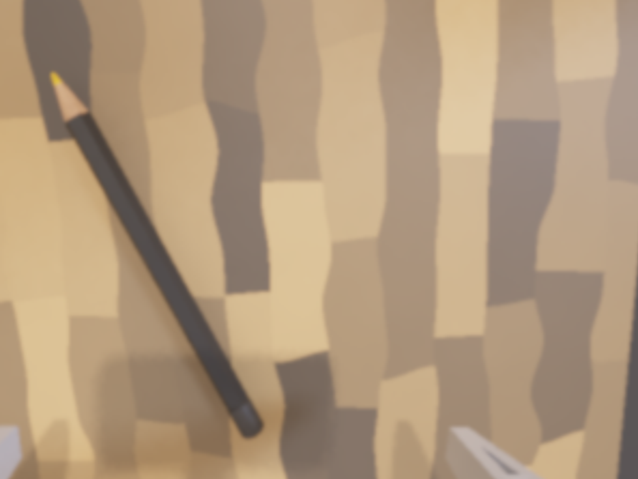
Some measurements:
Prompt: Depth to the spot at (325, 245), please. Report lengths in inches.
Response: 5.8

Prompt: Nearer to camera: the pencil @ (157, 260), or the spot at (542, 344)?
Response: pencil @ (157, 260)

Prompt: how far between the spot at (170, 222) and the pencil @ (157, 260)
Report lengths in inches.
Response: 0.5

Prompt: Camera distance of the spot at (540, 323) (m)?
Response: 0.160

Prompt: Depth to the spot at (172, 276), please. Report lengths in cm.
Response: 13.6

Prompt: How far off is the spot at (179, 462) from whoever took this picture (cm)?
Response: 15.2

